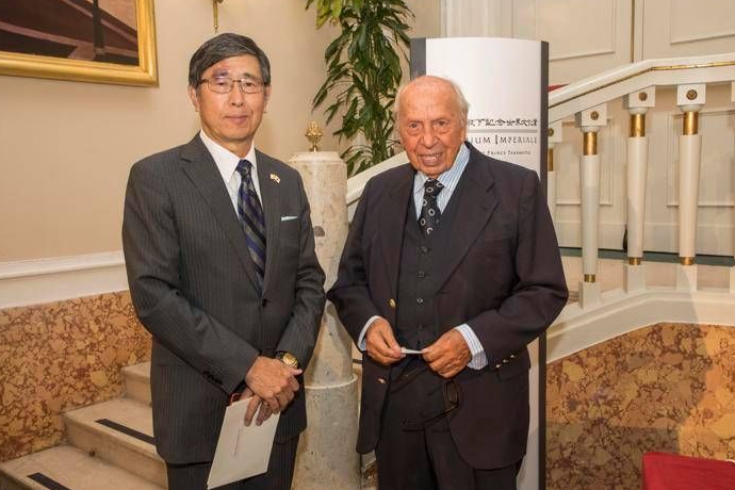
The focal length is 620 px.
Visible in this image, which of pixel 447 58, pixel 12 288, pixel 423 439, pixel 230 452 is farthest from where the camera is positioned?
pixel 12 288

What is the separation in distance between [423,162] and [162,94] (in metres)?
2.42

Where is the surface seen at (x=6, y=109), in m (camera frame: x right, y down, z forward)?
(-1.66, -0.63, 2.88)

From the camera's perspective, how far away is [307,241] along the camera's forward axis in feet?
5.28

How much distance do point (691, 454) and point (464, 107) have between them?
1.92m

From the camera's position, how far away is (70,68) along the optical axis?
3.05 metres

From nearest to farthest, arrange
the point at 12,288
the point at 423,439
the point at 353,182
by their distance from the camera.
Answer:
the point at 423,439 → the point at 353,182 → the point at 12,288

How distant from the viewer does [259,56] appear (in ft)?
4.73

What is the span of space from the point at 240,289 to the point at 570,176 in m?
3.33

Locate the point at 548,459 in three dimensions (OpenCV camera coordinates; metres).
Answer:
(0.80, 0.95, 2.75)

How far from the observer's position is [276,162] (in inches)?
63.1

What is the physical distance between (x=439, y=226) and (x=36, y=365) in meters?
2.26

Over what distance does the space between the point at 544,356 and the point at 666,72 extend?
1.22 m

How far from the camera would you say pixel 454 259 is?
1548mm

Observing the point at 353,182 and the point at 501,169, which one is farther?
the point at 353,182

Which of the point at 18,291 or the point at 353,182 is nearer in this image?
the point at 353,182

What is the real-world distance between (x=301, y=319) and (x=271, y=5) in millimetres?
3227

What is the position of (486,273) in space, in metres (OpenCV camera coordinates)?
(0.30, 0.07, 1.57)

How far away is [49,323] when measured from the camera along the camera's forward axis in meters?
2.96

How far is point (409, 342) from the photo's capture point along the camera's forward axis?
5.26 feet

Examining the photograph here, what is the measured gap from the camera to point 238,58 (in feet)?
4.57

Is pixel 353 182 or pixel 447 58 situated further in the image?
pixel 353 182

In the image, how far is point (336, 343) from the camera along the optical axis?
2183mm
